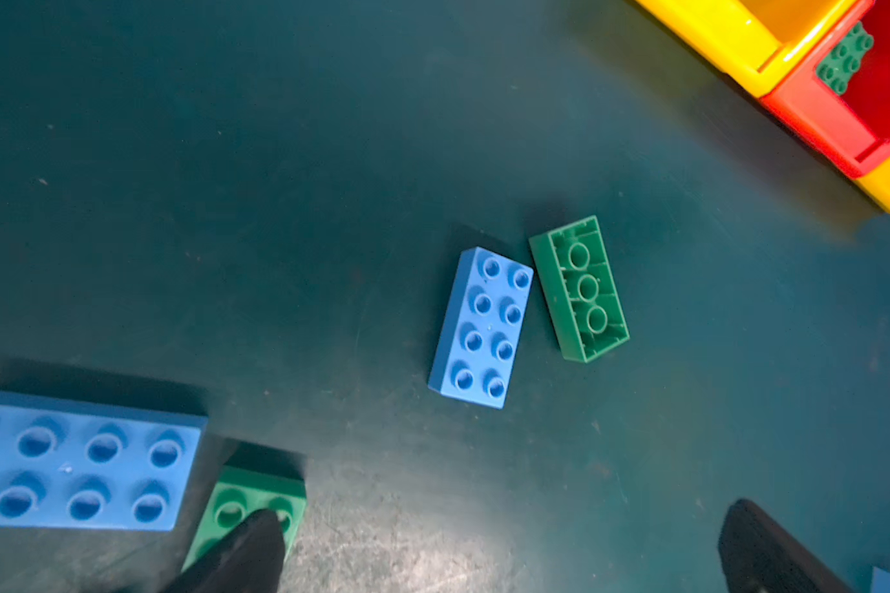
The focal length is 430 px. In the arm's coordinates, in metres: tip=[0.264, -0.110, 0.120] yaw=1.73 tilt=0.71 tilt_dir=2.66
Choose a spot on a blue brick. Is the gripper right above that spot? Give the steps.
Blue brick: at (53, 464)
Where the gripper would land: (375, 415)
Gap right in the picture: about -0.102 m
Gap up in the picture: about 0.001 m
Picture right, in the arm's axes = (cos(yaw), sin(yaw)) = (cos(1.73), sin(1.73)) = (-0.159, 0.987)
Picture up, in the arm's axes = (-sin(yaw), cos(yaw)) = (-0.987, -0.159)
Move = gap right * picture right + gap up * picture up = -0.102 * (-0.159, 0.987) + 0.001 * (-0.987, -0.159) = (0.015, -0.101) m
New position = tip + move = (0.264, -0.110) + (0.015, -0.101) = (0.279, -0.211) m
Distance to move = sqrt(0.015^2 + (-0.101)^2) = 0.102 m
Lined up (within 0.02 m)? 0.102 >= 0.02, so no
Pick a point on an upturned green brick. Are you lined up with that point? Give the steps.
Upturned green brick: at (580, 288)
Where the gripper would land: (375, 415)
Gap right in the picture: about 0.104 m
Gap up in the picture: about 0.053 m
Picture right, in the arm's axes = (cos(yaw), sin(yaw)) = (cos(1.73), sin(1.73)) = (-0.159, 0.987)
Picture up, in the arm's axes = (-sin(yaw), cos(yaw)) = (-0.987, -0.159)
Move = gap right * picture right + gap up * picture up = 0.104 * (-0.159, 0.987) + 0.053 * (-0.987, -0.159) = (-0.069, 0.094) m
New position = tip + move = (0.264, -0.110) + (-0.069, 0.094) = (0.195, -0.016) m
Distance to move = sqrt((-0.069)^2 + 0.094^2) = 0.117 m
Lined up (within 0.02 m)? 0.117 >= 0.02, so no
